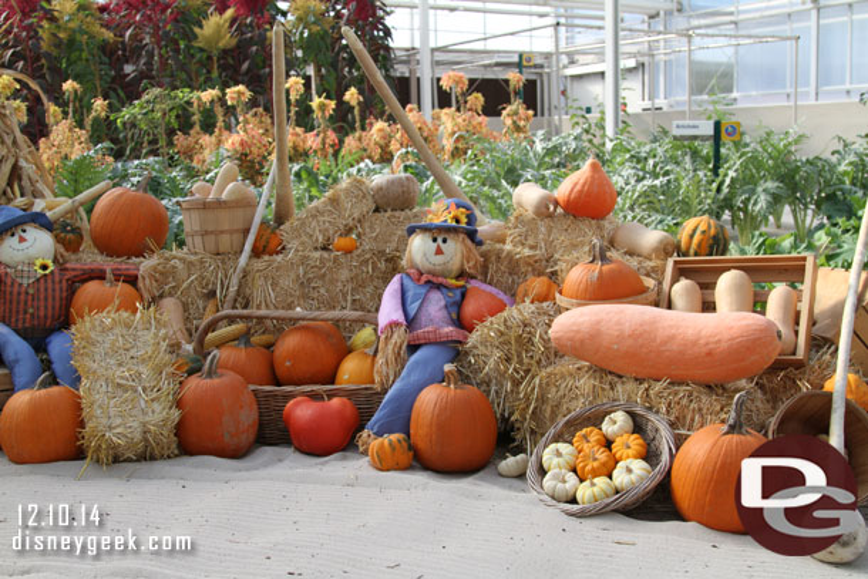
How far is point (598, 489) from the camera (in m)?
2.863
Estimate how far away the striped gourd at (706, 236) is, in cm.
409.8
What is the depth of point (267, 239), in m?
4.703
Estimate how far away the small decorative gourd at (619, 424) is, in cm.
312.1
